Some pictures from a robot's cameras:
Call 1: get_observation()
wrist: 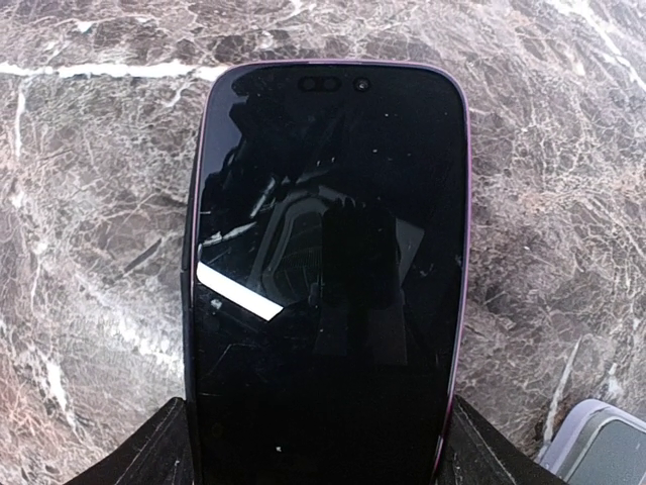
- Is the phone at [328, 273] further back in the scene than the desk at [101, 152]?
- No
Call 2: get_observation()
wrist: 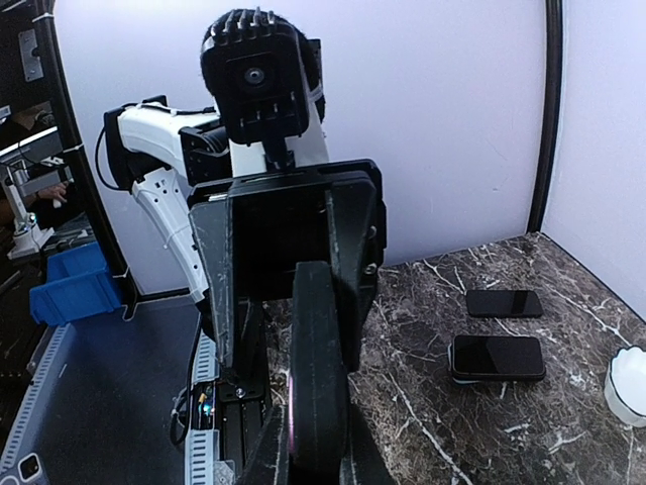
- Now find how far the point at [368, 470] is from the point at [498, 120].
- 31 in
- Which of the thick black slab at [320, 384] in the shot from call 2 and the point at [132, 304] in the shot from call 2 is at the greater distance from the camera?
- The point at [132, 304] in the shot from call 2
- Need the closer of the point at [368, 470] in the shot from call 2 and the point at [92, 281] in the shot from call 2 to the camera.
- The point at [368, 470] in the shot from call 2
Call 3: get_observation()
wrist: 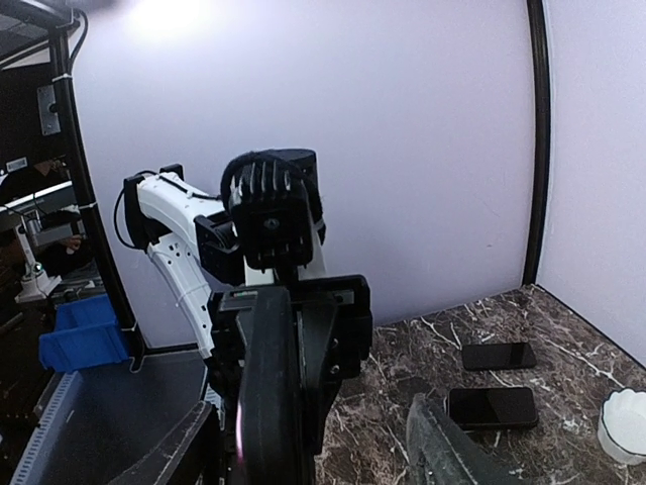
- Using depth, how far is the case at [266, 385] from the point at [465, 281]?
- 32 in
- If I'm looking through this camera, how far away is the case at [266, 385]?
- 3 in
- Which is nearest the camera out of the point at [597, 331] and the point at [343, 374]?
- The point at [343, 374]
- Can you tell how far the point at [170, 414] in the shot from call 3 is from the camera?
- 21 in
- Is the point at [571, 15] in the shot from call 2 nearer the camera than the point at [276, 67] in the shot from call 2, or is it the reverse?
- The point at [276, 67] in the shot from call 2
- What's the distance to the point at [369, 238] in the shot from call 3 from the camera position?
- 28 in
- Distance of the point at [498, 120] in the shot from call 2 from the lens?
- 26 in
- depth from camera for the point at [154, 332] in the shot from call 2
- 24 in
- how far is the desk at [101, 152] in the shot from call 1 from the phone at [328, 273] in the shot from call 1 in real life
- 4 in
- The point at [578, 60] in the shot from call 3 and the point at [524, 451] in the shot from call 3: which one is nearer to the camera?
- The point at [524, 451] in the shot from call 3
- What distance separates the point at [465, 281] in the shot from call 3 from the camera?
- 32 in
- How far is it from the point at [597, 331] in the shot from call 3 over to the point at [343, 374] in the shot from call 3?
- 28 in
